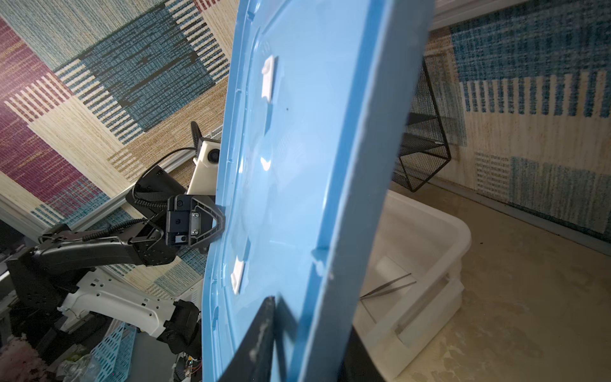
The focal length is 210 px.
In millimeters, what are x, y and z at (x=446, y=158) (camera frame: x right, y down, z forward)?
(350, -68, 522)

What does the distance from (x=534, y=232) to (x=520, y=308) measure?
14.7 centimetres

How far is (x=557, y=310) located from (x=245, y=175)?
47.2cm

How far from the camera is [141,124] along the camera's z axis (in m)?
0.650

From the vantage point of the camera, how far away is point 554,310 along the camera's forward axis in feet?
1.028

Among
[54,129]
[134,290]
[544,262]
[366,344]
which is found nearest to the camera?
[366,344]

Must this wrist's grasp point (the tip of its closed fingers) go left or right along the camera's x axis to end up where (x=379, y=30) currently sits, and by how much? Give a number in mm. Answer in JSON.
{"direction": "right", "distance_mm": 18}

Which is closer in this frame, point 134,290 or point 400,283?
point 400,283

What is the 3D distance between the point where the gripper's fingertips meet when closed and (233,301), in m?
0.103

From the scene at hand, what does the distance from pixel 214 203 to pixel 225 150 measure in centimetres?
6.9

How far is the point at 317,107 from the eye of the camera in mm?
84

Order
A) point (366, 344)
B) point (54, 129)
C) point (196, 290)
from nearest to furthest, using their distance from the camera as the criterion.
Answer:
point (366, 344)
point (54, 129)
point (196, 290)

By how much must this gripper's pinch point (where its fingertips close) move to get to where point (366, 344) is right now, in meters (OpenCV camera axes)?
(0.076, 0.119, 0.155)

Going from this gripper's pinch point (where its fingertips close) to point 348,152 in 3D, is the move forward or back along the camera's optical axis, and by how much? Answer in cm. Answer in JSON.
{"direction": "back", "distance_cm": 4.1}

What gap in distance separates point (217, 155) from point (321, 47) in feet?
0.854

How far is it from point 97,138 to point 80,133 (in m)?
0.040

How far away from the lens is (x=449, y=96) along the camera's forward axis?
1.512ft

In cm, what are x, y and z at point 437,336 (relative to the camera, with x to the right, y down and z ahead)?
(22.6, 23.2, 36.0)

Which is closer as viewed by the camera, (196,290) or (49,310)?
(49,310)

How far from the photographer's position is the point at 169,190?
1.136 ft

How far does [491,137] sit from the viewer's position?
432 millimetres

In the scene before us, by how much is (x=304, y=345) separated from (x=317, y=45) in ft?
0.330

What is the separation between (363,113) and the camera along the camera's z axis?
4.9cm

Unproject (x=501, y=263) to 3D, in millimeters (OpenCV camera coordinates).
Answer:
(360, 127, 387)

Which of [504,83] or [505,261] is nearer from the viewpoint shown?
[504,83]

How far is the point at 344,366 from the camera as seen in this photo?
0.202 ft

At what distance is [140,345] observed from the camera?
72.9 centimetres
